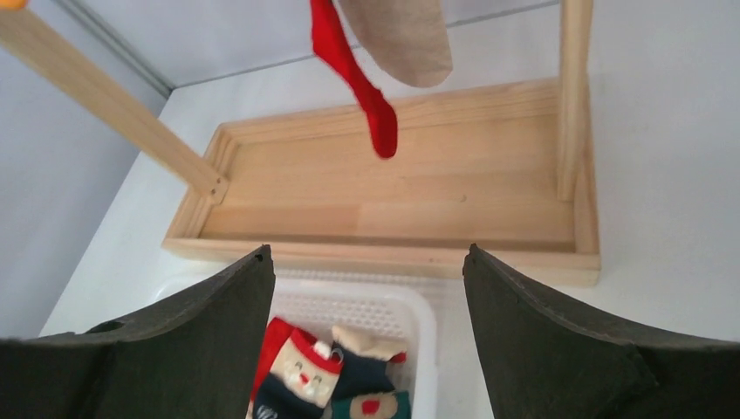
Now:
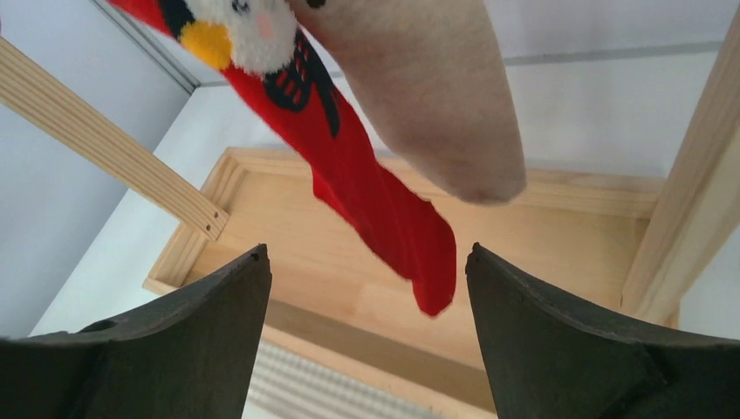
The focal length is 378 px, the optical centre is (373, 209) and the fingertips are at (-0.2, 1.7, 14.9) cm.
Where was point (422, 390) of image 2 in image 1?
[424, 249]
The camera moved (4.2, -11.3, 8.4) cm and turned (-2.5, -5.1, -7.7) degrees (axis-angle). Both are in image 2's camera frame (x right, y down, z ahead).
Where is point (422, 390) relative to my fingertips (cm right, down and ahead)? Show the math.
In image 1: (424, 249)
Lens distortion: small
Corrected for the turn = (424, 249) rotated by (2.5, 5.1, 7.7) degrees = (454, 242)
Parallax in y = 242 - 390 = -148 px
Pixels from centre = 242 - 209 = 33 px
Depth = (focal length * move down - pixels from centre * move ahead) / parallax = (378 * (-11.3) - 33 * 8.4) / (-148) = (-4271.4 - 277.2) / (-148) = -4548.6 / (-148) = 30.7 cm
Right of the camera: about 4.1 cm
Down from the camera: about 14.8 cm
From the fingertips = (right, down, depth) - fingertips = (4.1, 14.8, 30.7) - (-0.2, 1.7, 14.9) = (4.3, 13.1, 15.8) cm
Between the fingers? no
